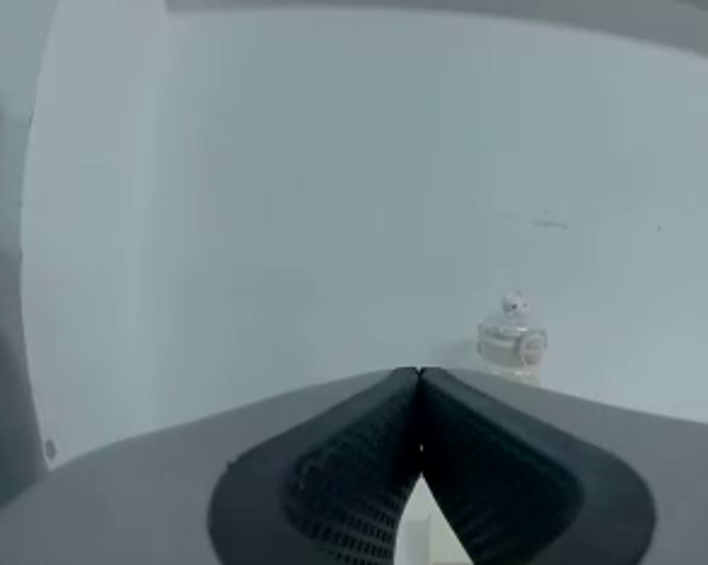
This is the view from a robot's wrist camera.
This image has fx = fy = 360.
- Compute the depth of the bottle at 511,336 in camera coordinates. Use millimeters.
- 354 mm
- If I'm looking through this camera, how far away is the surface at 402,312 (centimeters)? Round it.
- 46 cm
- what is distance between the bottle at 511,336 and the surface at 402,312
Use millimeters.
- 146 mm
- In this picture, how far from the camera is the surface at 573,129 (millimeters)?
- 381 mm
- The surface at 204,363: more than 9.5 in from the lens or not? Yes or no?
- yes
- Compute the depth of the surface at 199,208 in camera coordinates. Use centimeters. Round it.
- 47 cm
